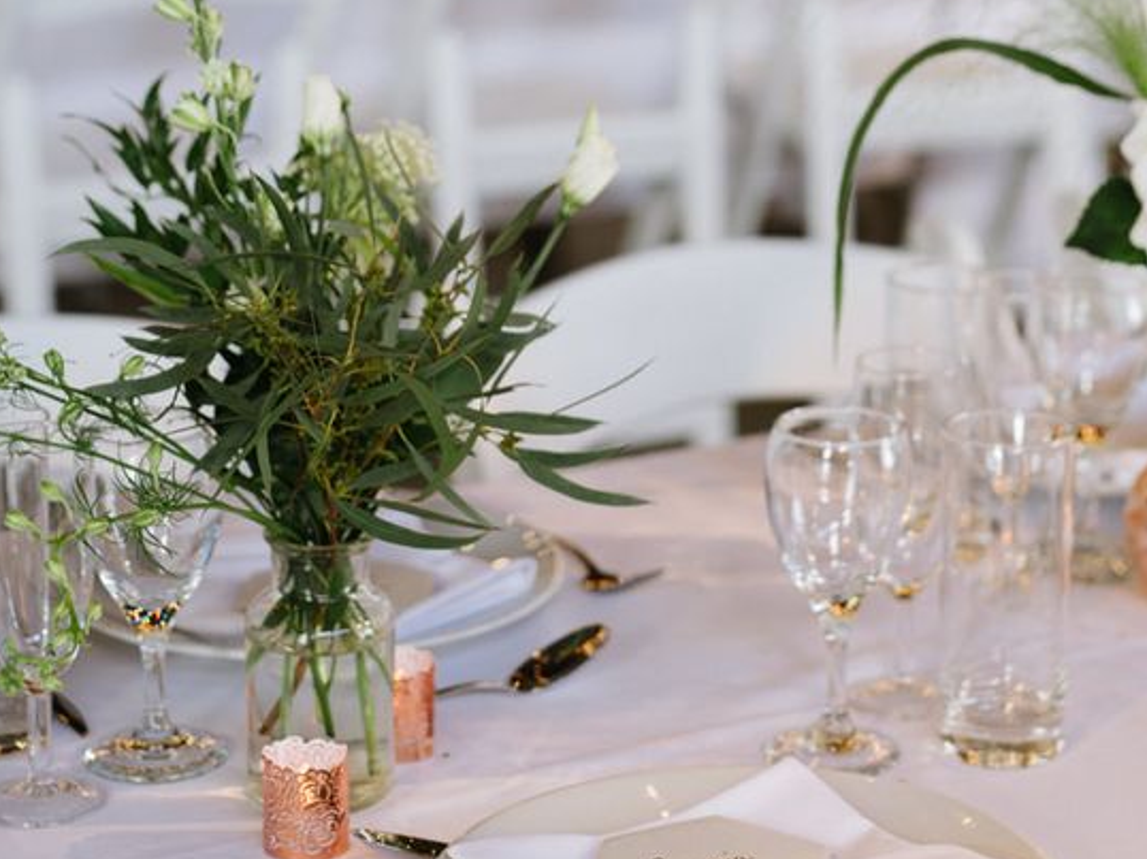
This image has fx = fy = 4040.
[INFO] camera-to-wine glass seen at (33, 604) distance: 1.84 meters
